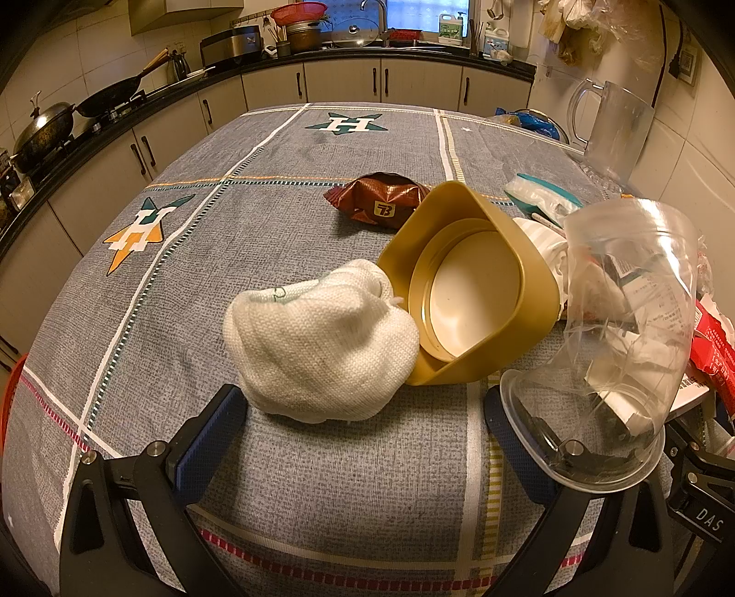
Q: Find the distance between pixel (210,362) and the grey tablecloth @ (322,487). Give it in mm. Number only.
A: 77
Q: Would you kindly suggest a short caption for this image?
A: Gripper over a cluttered kitchen table
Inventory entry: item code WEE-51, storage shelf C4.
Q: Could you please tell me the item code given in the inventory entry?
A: The item code is WEE-51.
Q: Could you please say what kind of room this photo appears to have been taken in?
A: It appears to have been taken in a kitchen.
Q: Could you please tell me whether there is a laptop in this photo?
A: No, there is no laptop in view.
